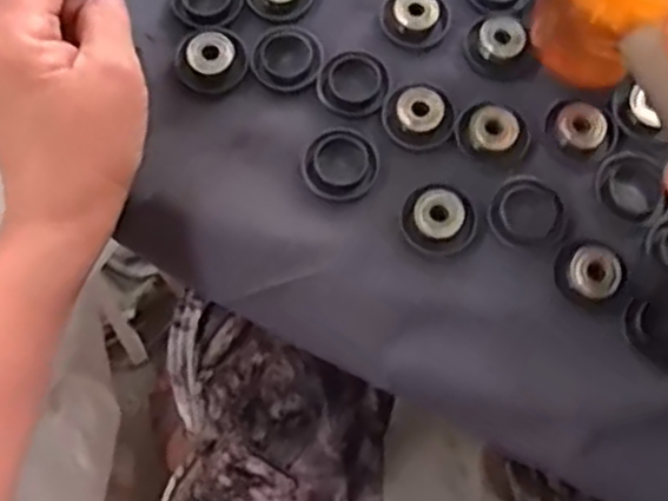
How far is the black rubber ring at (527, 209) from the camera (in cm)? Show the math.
Opposite edges: (490, 212), (563, 212)
True size ≈ 3.2 cm
Size in the image = 563 - 490 = 73 px
Focal length ≈ 850 px
Depth = focal length · true size / size in the image = 850 · 3.2 / 73 = 37.3 cm
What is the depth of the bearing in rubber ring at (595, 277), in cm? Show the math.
Opposite edges: (555, 273), (627, 273)
True size ≈ 3.0 cm
Size in the image = 627 - 555 = 72 px
Depth = focal length · true size / size in the image = 850 · 3.0 / 72 = 35.4 cm
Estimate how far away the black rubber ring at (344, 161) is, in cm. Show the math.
Opposite edges: (303, 165), (377, 165)
True size ≈ 3.3 cm
Size in the image = 377 - 303 = 74 px
Depth = focal length · true size / size in the image = 850 · 3.3 / 74 = 37.9 cm
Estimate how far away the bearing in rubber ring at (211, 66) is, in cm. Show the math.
Opposite edges: (174, 62), (247, 62)
True size ≈ 3.3 cm
Size in the image = 247 - 174 = 73 px
Depth = focal length · true size / size in the image = 850 · 3.3 / 73 = 38.4 cm
